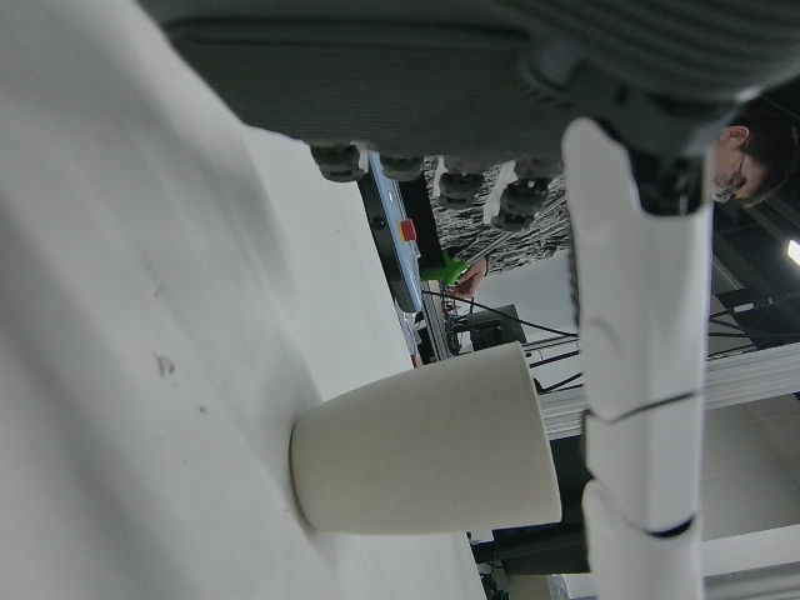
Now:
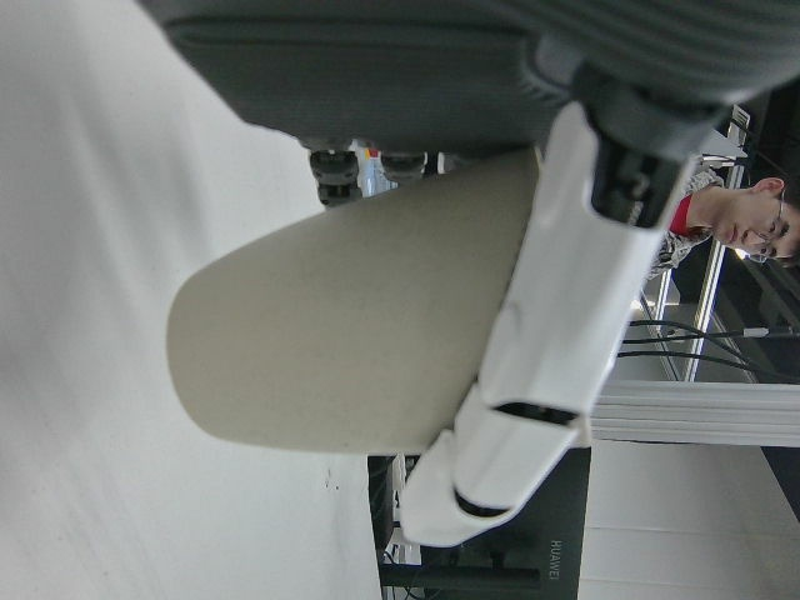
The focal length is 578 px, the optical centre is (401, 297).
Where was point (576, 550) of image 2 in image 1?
hidden
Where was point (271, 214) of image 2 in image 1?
[382, 346]
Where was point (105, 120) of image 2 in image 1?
[339, 378]
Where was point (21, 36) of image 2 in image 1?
[316, 370]
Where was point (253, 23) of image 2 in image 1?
on the gripper
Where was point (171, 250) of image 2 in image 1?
hidden
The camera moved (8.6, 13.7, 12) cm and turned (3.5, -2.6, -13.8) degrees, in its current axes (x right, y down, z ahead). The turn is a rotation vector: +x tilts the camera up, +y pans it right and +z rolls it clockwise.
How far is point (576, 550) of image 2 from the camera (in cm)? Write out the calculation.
In image 1: hidden, so can't triangulate
Depth by eye ≈ 109.3 cm
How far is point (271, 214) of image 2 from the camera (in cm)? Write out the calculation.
In image 1: (382, 346)
Lens distortion: small
Corrected for the turn = (382, 346) rotated by (-3.5, 2.6, 13.8) degrees = (392, 379)
Shift in y = 379 - 214 = 165 px
Pixels from centre = 379 - 297 = 82 px
Depth = (focal length × move down - pixels from centre × move ahead) / shift = (578 × 13.7 - 82 × 12) / 165 = (7918.6 - 984) / 165 = 6934.6 / 165 = 42.0 cm
